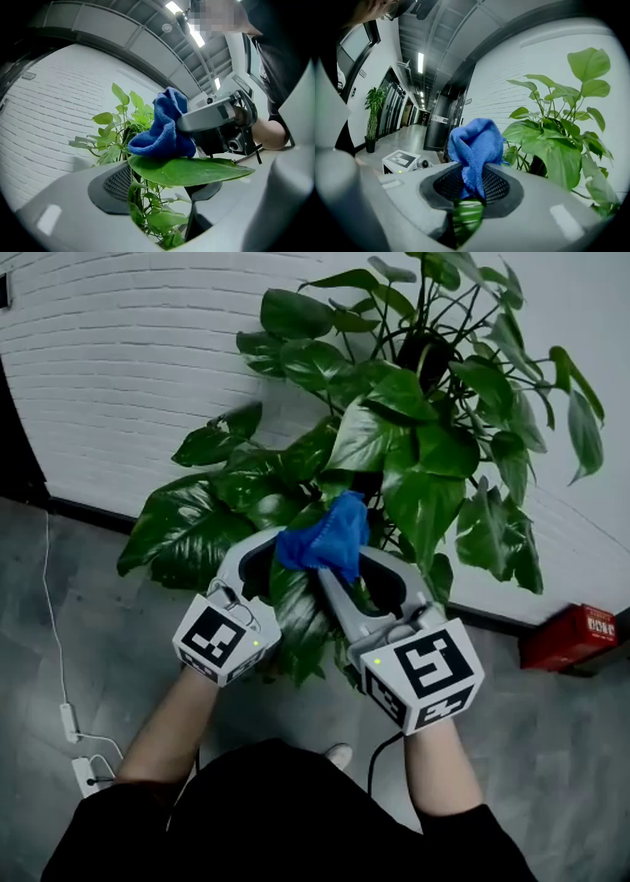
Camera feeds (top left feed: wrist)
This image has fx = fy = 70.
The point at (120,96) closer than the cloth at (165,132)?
no
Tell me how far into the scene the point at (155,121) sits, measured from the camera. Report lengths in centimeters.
10.7 centimeters
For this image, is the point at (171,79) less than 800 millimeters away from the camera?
no
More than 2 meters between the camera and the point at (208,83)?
yes
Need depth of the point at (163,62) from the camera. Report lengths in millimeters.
1419 millimeters
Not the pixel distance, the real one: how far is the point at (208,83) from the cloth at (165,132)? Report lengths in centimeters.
353.7 centimeters
